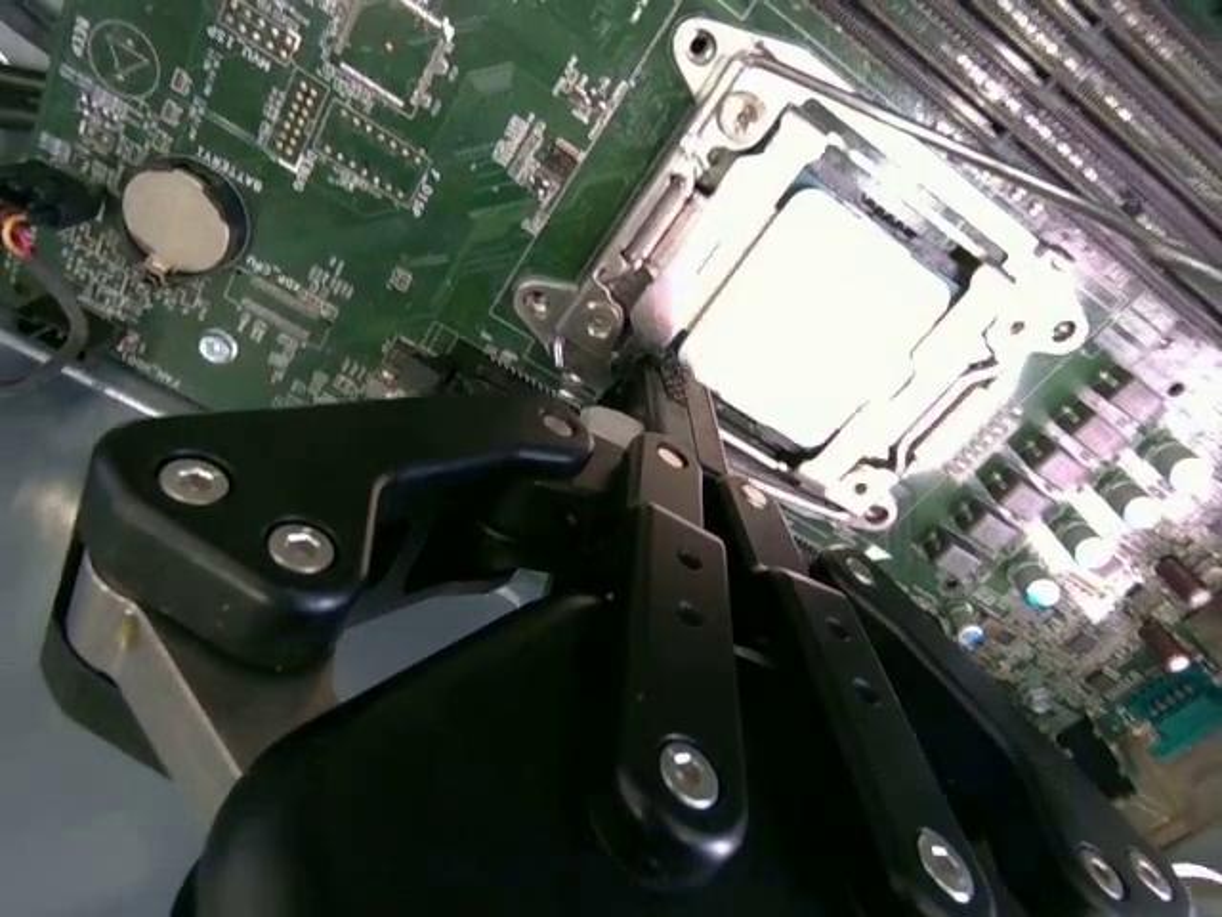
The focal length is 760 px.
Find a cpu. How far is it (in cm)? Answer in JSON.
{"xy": [812, 295], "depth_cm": 14.7}
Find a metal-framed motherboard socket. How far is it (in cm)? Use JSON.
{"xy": [659, 230], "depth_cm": 14.3}
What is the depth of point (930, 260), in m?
0.15
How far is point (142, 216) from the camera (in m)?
0.14
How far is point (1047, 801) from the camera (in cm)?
8.5
